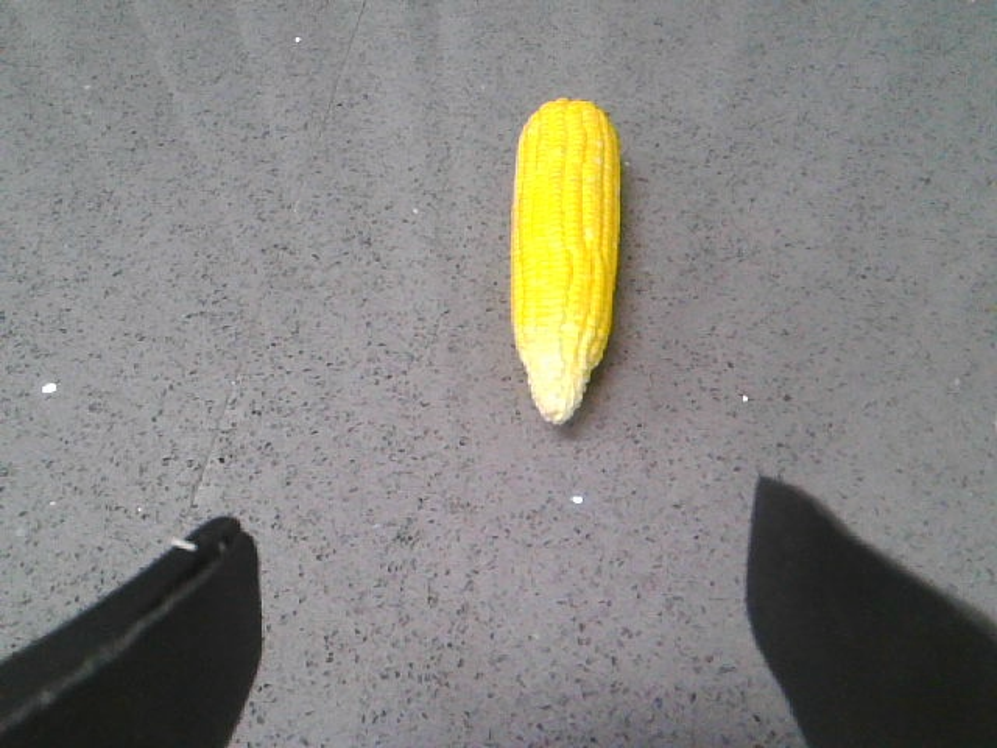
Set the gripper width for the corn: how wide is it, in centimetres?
Around 4.5cm across.
